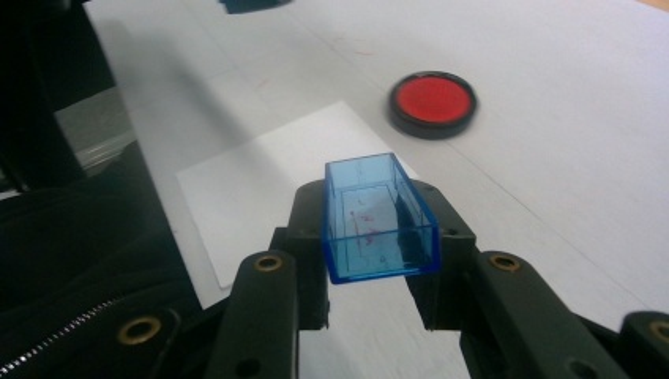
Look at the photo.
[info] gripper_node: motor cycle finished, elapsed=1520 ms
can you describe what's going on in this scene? a black gripper is holding a clear blue plastic piece over a white surface with a sheet of white paper on it. a round black item with a red top sits nearby, and some dark fabric with a zipper shows on the left.
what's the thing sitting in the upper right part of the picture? it's a round black container with a red top surface, kind of like an ink pad.
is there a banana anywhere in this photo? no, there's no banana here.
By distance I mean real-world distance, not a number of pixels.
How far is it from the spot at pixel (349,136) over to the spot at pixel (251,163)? 7.7 centimetres
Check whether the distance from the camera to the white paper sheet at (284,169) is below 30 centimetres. yes
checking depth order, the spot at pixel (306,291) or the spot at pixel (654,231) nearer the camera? the spot at pixel (306,291)
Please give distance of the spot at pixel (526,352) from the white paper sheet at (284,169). 21.6 centimetres
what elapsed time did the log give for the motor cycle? the log gave an elapsed time of 1520 ms.
